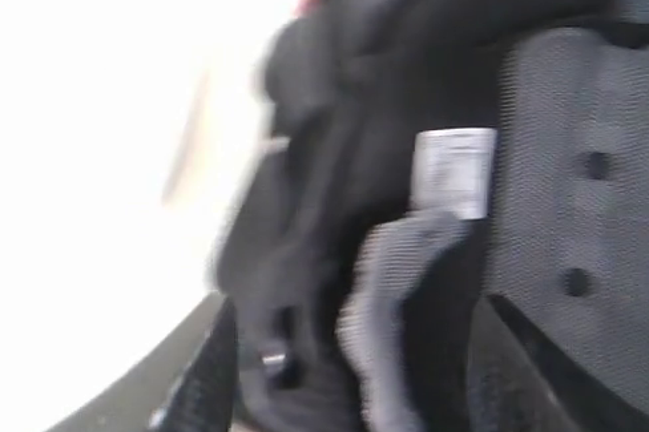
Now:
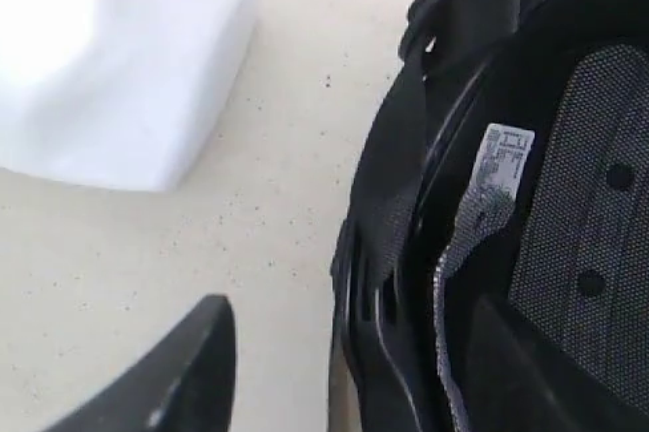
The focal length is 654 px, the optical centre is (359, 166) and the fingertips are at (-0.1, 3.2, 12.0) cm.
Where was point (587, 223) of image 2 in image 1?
[560, 218]
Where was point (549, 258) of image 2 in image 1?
[522, 259]
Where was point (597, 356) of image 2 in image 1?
[586, 360]
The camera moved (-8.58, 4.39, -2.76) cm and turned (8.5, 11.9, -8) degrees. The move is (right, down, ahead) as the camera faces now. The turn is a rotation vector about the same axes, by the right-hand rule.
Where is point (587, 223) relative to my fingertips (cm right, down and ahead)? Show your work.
In image 1: (560, 218)
Lens distortion: small
With the camera's turn undone = (560, 218) rotated by (-8.5, -11.9, 8) degrees = (406, 331)
Shift in x = 406 - 587 = -181 px
Pixels from centre = 406 - 359 = 47 px
Depth = (focal length * move right - pixels from centre * move ahead) / shift = (654 * (-8.58) - 47 * (-2.76)) / (-181) = (-5611.32 - (-129.72)) / (-181) = -5481.6 / (-181) = 30.3 cm
Right of the camera = (x - centre x) * depth / focal length = (587 - 359) * 30.3 / 654 = 10.6 cm
Down from the camera = (y - centre y) * depth / focal length = (223 - 166) * 30.3 / 654 = 2.6 cm
Offset = (right, down, depth) - fingertips = (10.6, 2.6, 30.3) - (-0.1, 3.2, 12.0) = (10.7, -0.6, 18.3) cm
If I closed now, would that point be between the fingertips? no
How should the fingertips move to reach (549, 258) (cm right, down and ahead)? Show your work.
In image 1: (522, 259)
Lens distortion: small
With the camera's turn undone = (522, 259) rotated by (-8.5, -11.9, 8) degrees = (365, 370)
Shift in x = 365 - 549 = -184 px
Pixels from centre = 365 - 359 = 6 px
Depth = (focal length * move right - pixels from centre * move ahead) / shift = (654 * (-8.58) - 6 * (-2.76)) / (-184) = (-5611.32 - (-16.56)) / (-184) = -5594.76 / (-184) = 30.4 cm
Right of the camera = (x - centre x) * depth / focal length = (549 - 359) * 30.4 / 654 = 8.8 cm
Down from the camera = (y - centre y) * depth / focal length = (258 - 166) * 30.4 / 654 = 4.3 cm
Offset = (right, down, depth) - fingertips = (8.8, 4.3, 30.4) - (-0.1, 3.2, 12.0) = (8.9, 1.1, 18.4) cm
If I closed now, would that point be between the fingertips? no
